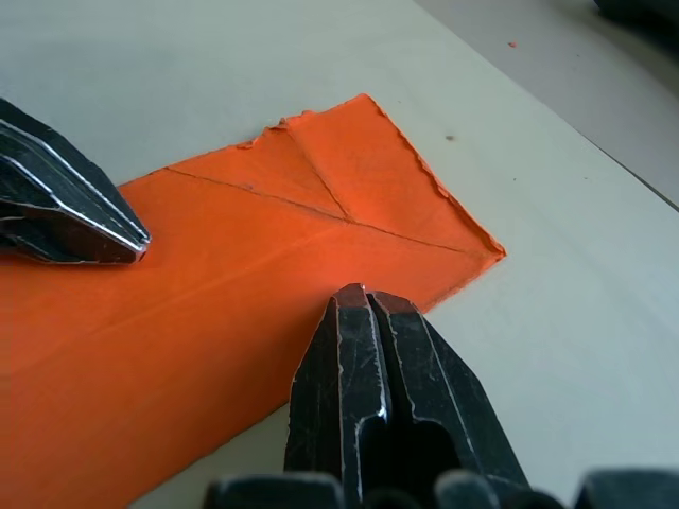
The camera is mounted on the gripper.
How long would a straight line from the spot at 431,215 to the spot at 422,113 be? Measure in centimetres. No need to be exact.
5 centimetres.
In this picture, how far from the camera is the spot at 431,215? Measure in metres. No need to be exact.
0.13 metres.
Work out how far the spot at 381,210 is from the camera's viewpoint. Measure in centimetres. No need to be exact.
12 centimetres.
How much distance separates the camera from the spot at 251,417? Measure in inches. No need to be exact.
4 inches.
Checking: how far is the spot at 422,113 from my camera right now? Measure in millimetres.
154 millimetres.
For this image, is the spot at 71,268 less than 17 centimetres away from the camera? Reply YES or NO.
YES.
